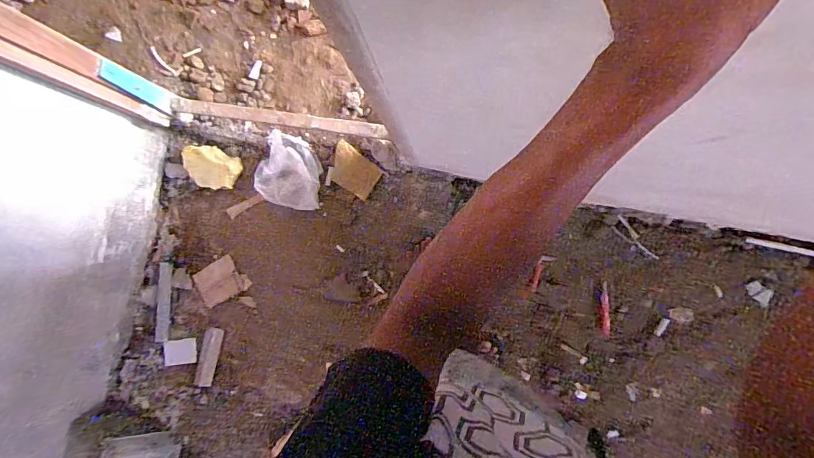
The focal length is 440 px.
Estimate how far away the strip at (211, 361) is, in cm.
143.1
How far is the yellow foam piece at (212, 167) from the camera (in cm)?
143.8
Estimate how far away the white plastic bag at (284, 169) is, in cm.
144.7
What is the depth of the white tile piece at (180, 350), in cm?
142.4
